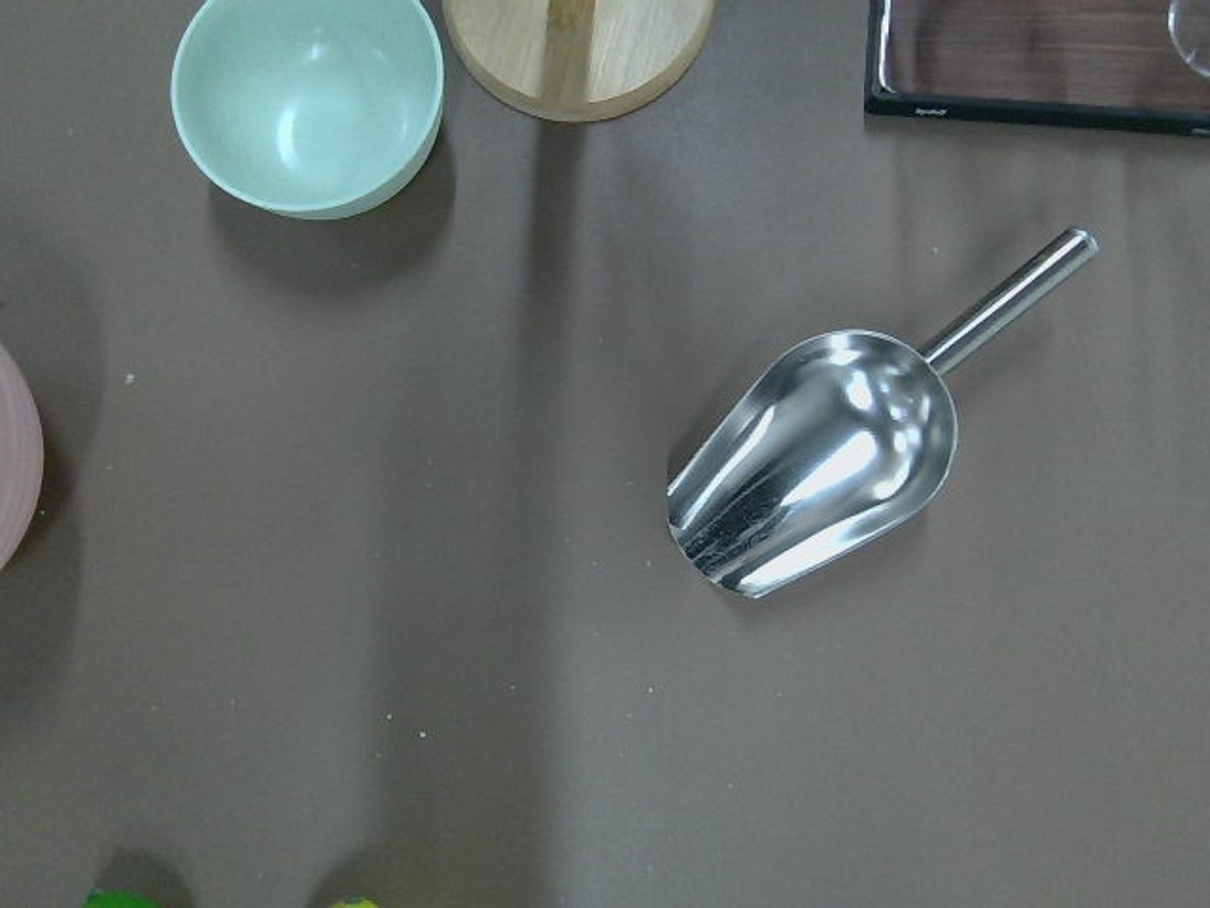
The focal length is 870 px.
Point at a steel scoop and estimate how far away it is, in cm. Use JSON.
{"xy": [838, 445], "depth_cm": 42.6}
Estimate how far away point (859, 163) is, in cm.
47.2
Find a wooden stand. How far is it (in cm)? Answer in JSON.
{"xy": [577, 61], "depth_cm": 47.3}
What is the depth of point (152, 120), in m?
0.49
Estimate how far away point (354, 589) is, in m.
0.45
